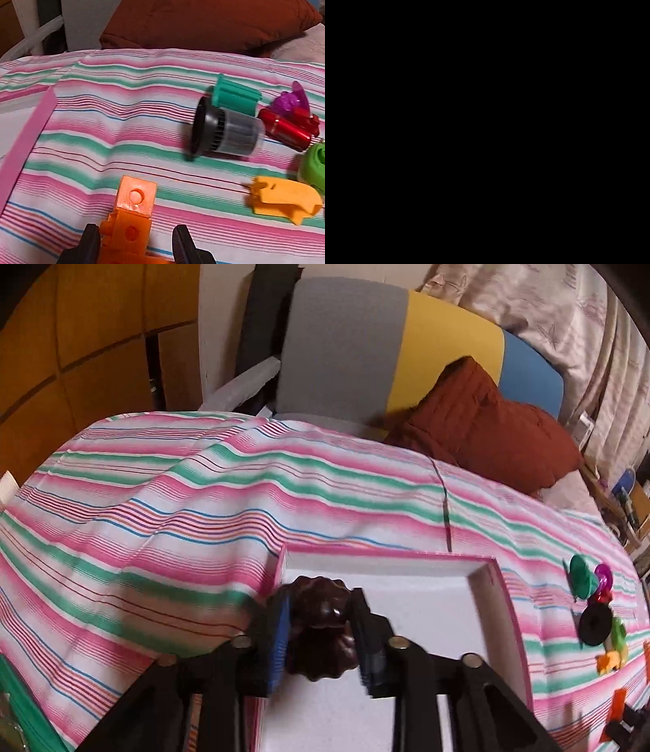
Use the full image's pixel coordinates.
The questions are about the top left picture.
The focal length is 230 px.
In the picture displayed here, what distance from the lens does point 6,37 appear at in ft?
3.518

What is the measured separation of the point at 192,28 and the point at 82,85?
0.958ft

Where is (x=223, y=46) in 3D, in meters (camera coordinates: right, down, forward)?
(0.142, -0.197, 0.487)

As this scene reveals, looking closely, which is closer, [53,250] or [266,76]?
[53,250]

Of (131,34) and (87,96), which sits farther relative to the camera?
(131,34)

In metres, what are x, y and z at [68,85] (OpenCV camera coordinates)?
(-0.146, -0.078, 0.339)

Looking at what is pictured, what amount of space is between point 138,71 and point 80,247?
333 millimetres

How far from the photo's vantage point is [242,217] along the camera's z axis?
0.588ft

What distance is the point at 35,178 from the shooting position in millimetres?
213

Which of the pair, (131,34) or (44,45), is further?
(44,45)

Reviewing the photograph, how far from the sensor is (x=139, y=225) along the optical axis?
0.363 ft

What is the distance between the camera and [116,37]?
1.733ft

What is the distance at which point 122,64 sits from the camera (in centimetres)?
39.1

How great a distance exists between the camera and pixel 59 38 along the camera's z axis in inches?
39.71

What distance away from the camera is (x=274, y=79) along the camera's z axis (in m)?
0.354

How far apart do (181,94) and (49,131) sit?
181 mm

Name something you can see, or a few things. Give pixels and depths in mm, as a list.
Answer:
- black-and-grey cylinder (226, 133): 201 mm
- brown cushion (204, 10): 466 mm
- tray (14, 178): 205 mm

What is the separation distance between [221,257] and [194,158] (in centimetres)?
10.3
